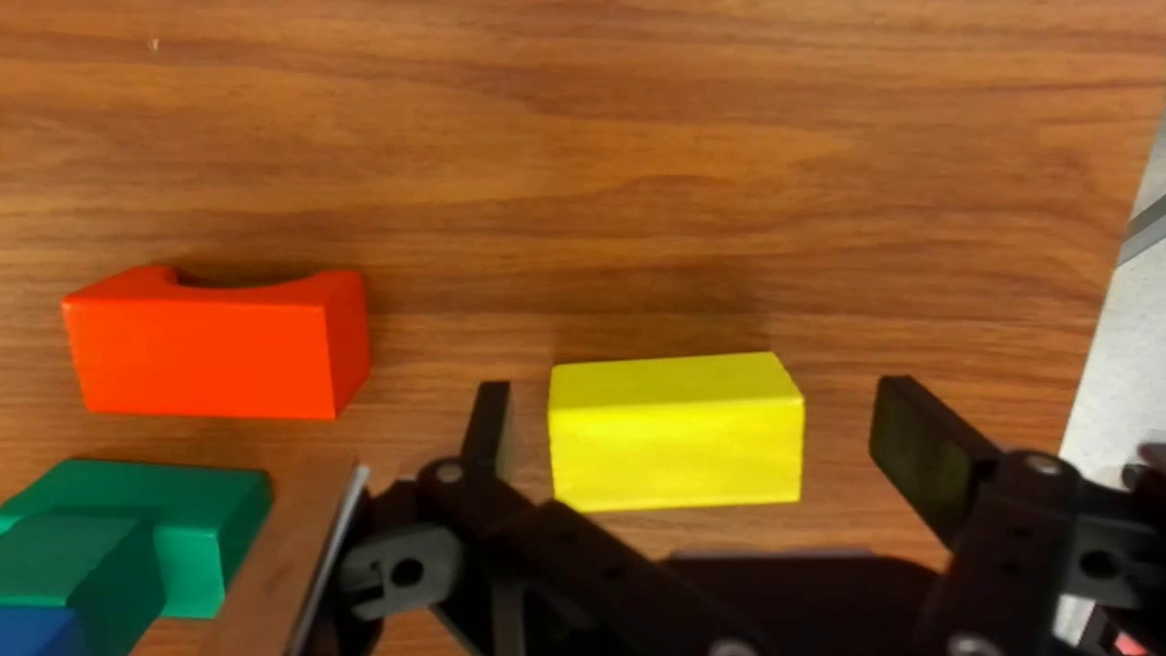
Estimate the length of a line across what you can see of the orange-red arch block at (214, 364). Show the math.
Physical size: about 3.1 cm
Endpoints: (213, 416), (217, 288)
Size in the image = sqrt((217 - 213)^2 + (416 - 288)^2) = 128 px
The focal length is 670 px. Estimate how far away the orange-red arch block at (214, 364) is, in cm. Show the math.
Distance from the camera = focal length * physical size / size in the image = 670 * 3.1 / 128 = 16.2 cm
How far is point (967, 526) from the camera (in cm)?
9.4
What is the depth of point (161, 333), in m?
0.15
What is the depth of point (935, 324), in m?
0.18
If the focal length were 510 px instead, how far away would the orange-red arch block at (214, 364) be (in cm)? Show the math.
Distance from the camera = focal length * physical size / size in the image = 510 * 3.1 / 128 = 12.4 cm
